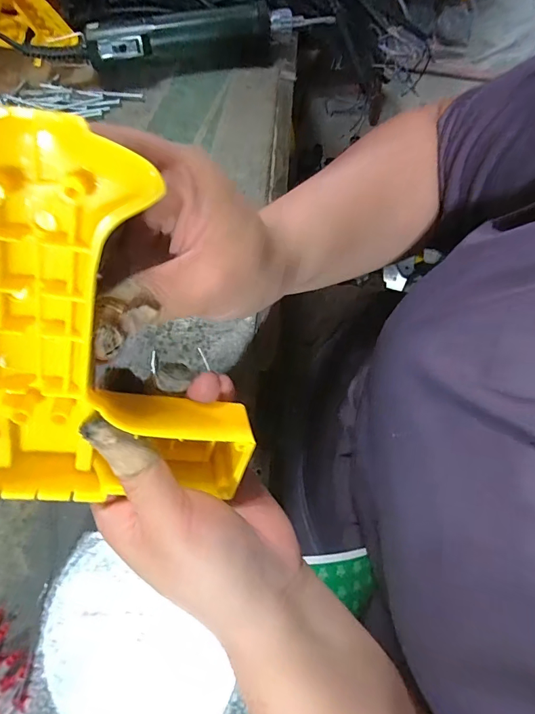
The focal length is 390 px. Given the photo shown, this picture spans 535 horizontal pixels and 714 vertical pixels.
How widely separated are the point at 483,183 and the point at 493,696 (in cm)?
25.8

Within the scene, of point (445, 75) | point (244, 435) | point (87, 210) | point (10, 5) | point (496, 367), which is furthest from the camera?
point (445, 75)

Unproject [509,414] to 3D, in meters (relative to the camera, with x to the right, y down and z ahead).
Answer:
(0.102, 0.024, 0.185)

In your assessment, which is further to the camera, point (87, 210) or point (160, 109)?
point (160, 109)

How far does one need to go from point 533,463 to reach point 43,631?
0.277 m

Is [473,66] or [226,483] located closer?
[226,483]

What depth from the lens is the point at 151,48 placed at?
0.359 m

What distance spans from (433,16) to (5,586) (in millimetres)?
1923

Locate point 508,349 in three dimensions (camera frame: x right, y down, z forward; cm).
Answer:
(10.6, -0.4, 19.1)

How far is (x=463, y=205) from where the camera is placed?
0.883 feet

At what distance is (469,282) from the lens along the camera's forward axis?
0.223m

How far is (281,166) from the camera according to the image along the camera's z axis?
36.8 centimetres

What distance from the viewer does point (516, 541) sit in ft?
0.577

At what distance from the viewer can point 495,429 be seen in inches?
7.38

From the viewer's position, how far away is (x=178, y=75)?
0.384m

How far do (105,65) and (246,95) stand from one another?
0.144 metres

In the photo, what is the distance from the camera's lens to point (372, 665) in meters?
0.203

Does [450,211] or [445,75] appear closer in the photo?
[450,211]

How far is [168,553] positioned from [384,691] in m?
0.128

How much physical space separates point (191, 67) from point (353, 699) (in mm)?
510

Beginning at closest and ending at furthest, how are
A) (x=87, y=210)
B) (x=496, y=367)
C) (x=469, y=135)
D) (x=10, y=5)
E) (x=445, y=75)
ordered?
(x=87, y=210), (x=496, y=367), (x=469, y=135), (x=10, y=5), (x=445, y=75)

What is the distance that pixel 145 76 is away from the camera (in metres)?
0.376

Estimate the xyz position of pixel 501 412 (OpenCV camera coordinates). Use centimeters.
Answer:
(10.0, 2.3, 18.7)
